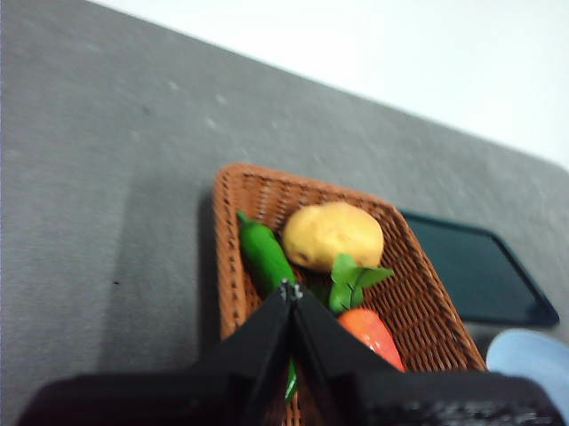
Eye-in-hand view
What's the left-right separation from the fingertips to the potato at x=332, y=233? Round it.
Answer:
Something like 3 centimeters to the right.
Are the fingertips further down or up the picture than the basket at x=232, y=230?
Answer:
The fingertips are further down in the picture.
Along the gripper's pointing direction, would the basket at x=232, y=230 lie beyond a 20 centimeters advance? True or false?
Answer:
False.
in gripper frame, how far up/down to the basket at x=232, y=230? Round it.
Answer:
The TCP, moving up or down in the end effector's frame to center on the basket at x=232, y=230, needs to go 4 centimeters down.
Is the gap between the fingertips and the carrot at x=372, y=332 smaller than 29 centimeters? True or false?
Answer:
True.
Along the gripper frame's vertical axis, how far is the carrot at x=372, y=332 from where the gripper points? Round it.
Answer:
The up/down offset of the carrot at x=372, y=332 from the tool axis, in the gripper's own frame, is 11 centimeters down.
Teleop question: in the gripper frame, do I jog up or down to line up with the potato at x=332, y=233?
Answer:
For pointing at the potato at x=332, y=233, the required vertical shift in the end effector's frame is down.
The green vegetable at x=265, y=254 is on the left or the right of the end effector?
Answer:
Hmm, left.
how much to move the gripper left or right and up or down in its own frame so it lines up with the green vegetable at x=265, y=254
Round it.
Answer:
Go 2 centimeters to the left and 7 centimeters down.
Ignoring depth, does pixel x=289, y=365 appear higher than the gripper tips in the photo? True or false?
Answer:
False.
